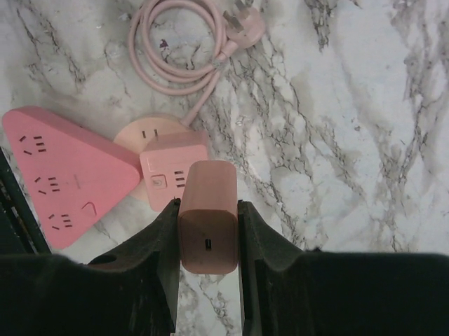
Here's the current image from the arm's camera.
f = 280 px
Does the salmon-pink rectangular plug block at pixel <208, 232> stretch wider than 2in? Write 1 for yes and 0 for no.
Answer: 0
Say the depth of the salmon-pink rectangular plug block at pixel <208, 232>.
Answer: 4.7in
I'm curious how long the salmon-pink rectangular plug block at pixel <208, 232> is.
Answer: 2.3in
